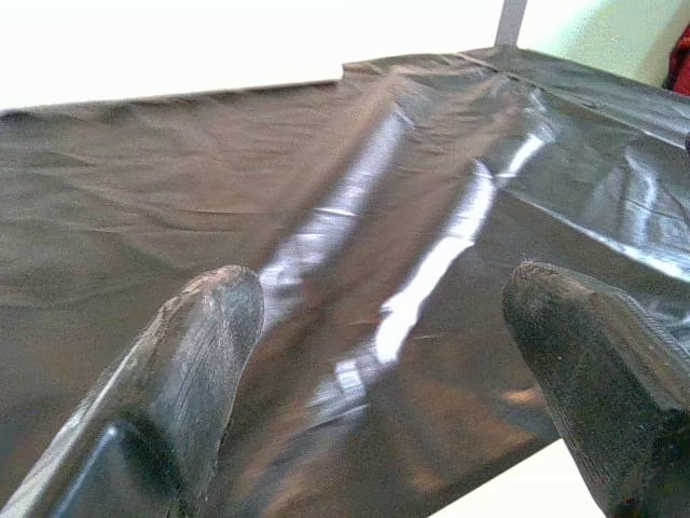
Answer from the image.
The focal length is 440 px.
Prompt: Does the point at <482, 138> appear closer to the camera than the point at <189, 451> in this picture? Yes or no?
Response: no

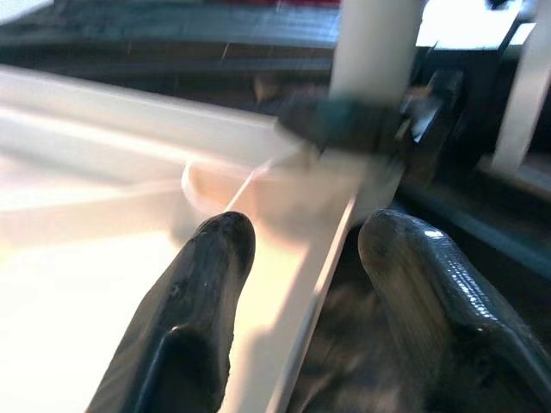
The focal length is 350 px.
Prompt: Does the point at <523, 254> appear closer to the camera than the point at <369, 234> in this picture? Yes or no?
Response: no

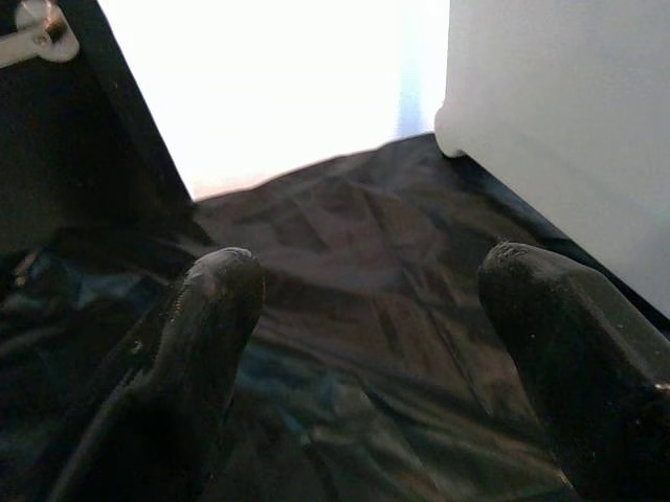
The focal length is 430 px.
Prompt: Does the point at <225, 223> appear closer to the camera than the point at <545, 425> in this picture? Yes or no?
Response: no

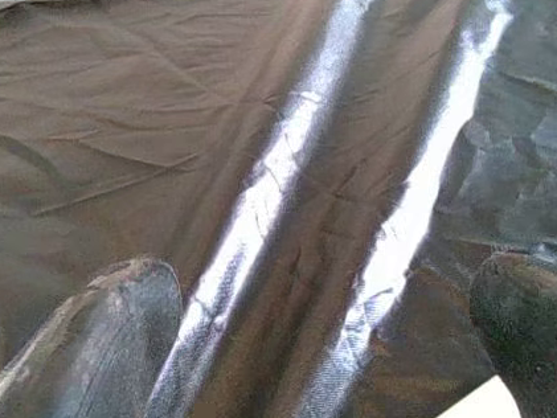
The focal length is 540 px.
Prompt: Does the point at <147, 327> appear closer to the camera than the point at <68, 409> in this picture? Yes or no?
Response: no

